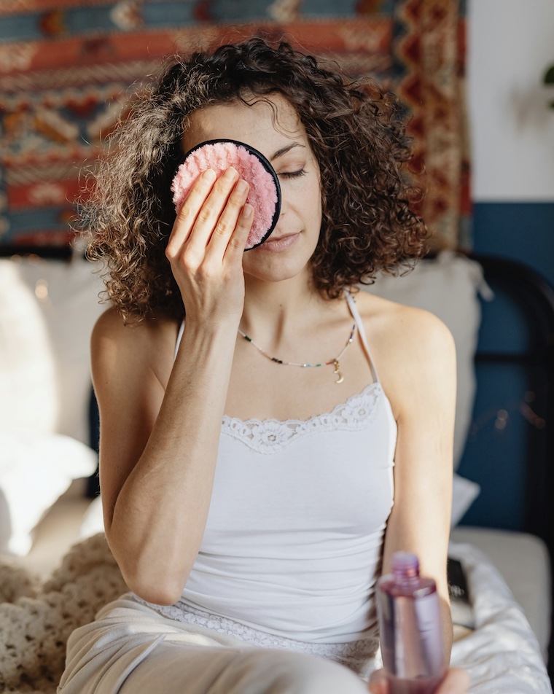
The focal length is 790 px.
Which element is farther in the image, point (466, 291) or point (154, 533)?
point (466, 291)

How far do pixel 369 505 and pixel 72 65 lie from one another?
1831mm

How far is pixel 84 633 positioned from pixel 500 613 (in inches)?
32.4

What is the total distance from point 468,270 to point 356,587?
3.68 feet

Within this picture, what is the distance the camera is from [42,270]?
2424mm

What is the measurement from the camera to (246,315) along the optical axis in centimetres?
142

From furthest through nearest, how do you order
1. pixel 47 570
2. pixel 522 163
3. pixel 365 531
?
pixel 522 163 > pixel 47 570 > pixel 365 531

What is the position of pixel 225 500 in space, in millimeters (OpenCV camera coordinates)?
(-81, 241, 1245)

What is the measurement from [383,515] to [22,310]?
1.48 m

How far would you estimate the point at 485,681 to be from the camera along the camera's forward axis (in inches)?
52.1

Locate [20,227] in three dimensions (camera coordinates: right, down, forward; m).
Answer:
(-0.84, -0.39, 2.60)

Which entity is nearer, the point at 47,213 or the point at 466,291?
the point at 466,291

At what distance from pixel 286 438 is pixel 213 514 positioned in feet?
0.54

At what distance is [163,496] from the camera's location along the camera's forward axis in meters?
1.10

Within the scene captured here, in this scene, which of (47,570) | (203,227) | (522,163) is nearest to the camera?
(203,227)

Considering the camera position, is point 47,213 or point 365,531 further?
point 47,213

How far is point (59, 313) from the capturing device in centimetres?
237

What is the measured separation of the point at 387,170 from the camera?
147 centimetres

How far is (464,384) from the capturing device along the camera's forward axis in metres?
2.14

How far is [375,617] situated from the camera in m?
1.32

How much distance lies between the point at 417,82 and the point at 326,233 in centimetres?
97

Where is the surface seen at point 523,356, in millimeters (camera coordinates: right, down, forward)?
(703, 28, 2262)

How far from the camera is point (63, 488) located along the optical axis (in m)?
2.10
